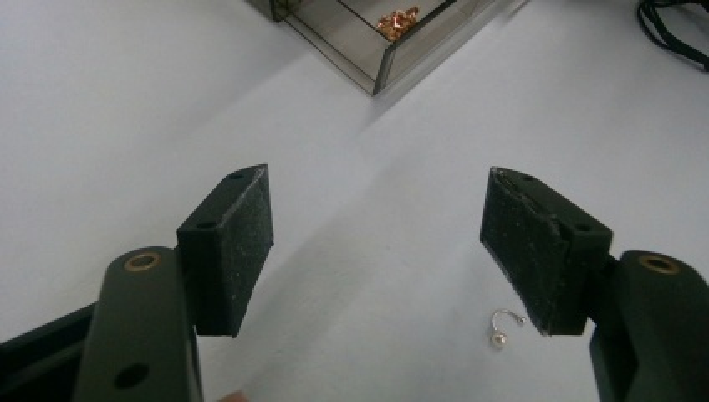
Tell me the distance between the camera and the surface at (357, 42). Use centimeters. 18.3 cm
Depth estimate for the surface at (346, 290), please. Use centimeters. 13.5 cm
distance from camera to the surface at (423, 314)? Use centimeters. 13.4 cm
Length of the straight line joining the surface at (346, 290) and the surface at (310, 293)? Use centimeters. 1.4 cm
